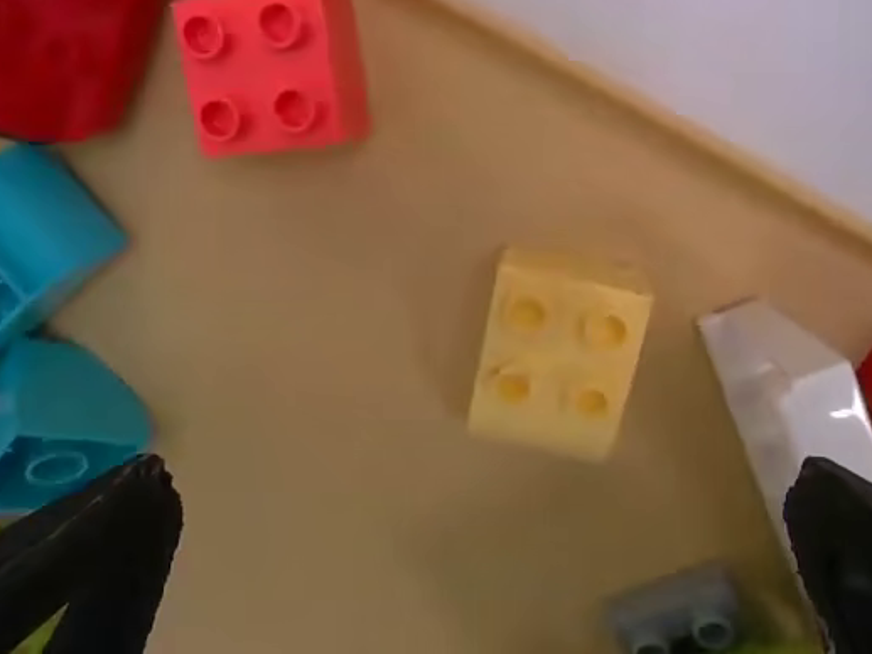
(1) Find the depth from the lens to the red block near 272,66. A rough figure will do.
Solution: The red block near 272,66 has a depth from the camera of 0.13 m.
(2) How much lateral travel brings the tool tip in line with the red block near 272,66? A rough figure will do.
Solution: The arm's lateral step to align the jaws with the red block near 272,66 is 0.04 m to the left.
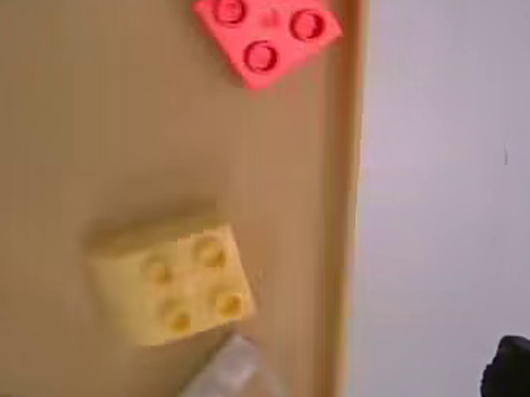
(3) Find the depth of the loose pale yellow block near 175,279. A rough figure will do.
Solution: The loose pale yellow block near 175,279 has a depth from the camera of 0.20 m.
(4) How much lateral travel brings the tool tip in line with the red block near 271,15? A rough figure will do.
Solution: The arm's lateral step to align the jaws with the red block near 271,15 is 0.03 m to the right.
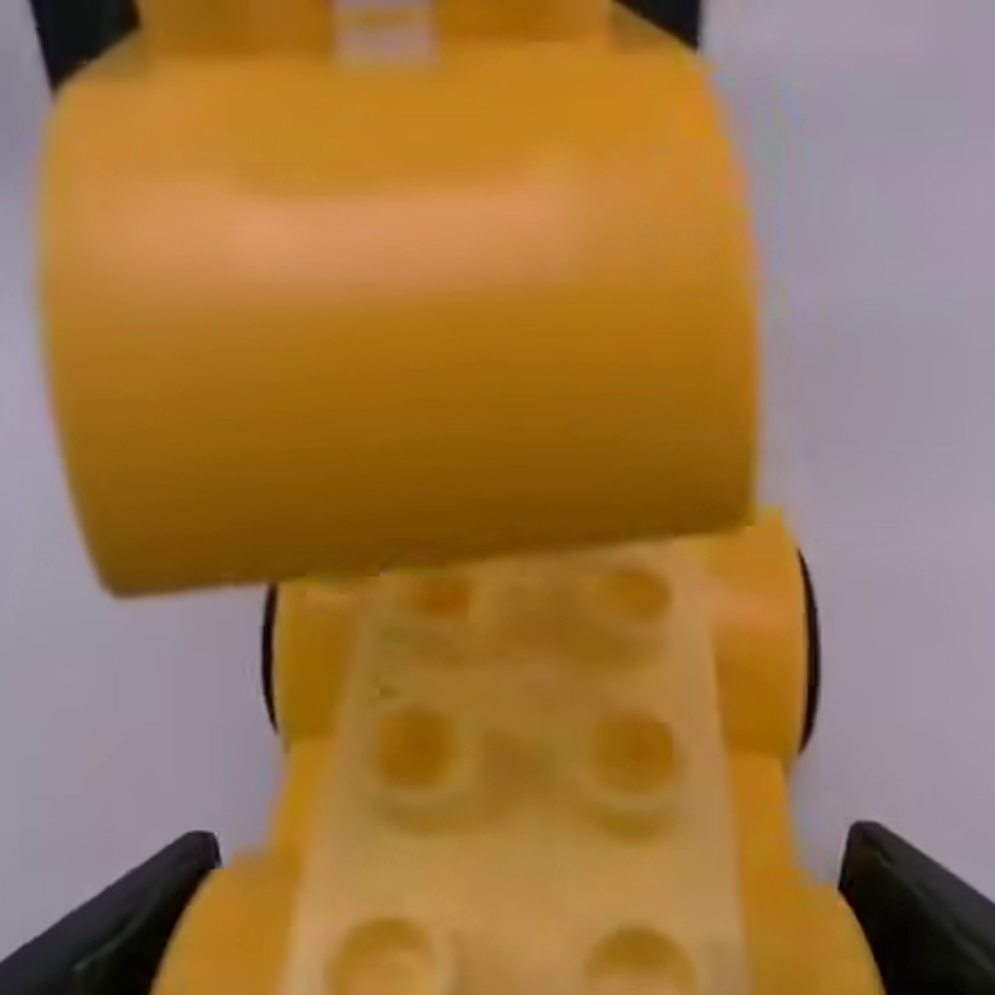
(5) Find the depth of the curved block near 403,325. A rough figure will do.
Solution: The curved block near 403,325 has a depth from the camera of 0.04 m.
